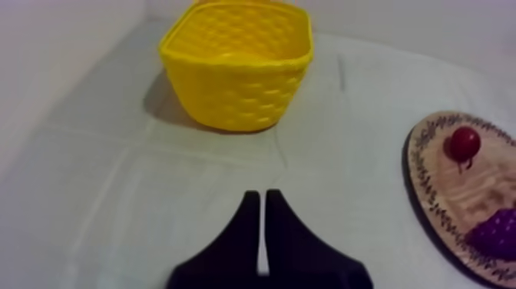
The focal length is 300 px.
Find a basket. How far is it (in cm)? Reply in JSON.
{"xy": [239, 64], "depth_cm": 31.3}
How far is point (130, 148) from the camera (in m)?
0.386
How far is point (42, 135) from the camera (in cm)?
39.6
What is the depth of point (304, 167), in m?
0.374
